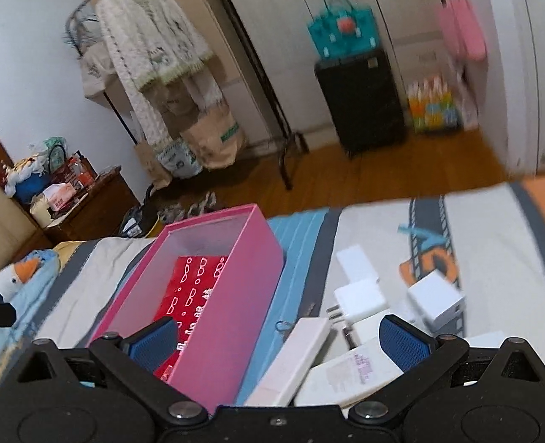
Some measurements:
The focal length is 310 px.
(1) Give a pixel on the pink box, and its distance along the optical axis in millimeters. Not visible? Then just say "n/a".
Solution: 239,284, 392 mm
(2) Point to a wooden cabinet. Not visible? Then just say "n/a".
Solution: 88,208
(3) I'd like the distance from the camera to point 121,78. Use millimeters. Just the number.
Solution: 1284
(4) Where in the image do you see a white cube adapter, and how far from the camera (in millimeters)? Not visible? Then just say "n/a".
Solution: 436,299, 301 mm
(5) Length of the straight line joining point 199,180 and point 54,405, in millimeters? Just the number.
Solution: 2162
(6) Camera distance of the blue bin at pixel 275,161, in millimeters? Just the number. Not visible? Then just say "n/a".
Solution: n/a
